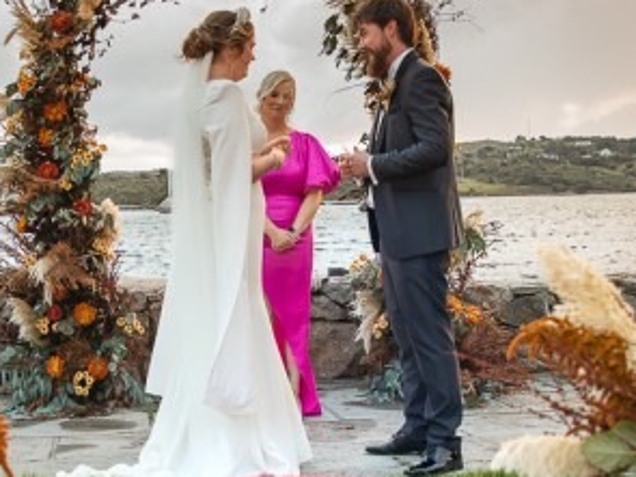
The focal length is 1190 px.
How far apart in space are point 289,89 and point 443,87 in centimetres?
193

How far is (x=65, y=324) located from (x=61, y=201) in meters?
0.84

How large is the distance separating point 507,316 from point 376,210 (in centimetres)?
360

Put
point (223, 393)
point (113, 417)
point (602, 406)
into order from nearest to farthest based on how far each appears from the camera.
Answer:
point (602, 406) < point (223, 393) < point (113, 417)

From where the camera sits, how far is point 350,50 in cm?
806

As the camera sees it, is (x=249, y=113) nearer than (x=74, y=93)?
Yes

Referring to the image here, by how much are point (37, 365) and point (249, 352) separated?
109 inches

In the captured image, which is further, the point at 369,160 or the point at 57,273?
the point at 57,273

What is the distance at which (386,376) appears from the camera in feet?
27.4

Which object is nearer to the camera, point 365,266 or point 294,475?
point 294,475

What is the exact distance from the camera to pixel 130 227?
8.43m

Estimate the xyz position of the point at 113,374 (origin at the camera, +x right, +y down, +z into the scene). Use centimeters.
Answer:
(-141, 93, 811)

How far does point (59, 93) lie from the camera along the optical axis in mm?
8007

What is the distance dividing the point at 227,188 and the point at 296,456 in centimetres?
143

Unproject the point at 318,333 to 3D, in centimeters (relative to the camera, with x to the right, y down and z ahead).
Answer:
(0, 75, 936)

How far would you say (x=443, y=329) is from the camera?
6.00 m

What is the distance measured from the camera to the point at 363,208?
21.8ft

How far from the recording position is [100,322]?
26.6ft

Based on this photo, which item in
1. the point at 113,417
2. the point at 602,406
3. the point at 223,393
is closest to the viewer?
the point at 602,406

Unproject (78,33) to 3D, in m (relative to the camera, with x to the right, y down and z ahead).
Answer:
(-1.61, -1.37, 7.99)

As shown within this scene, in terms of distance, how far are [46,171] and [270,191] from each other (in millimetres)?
1533

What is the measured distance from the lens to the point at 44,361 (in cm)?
811

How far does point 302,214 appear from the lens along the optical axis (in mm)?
7823
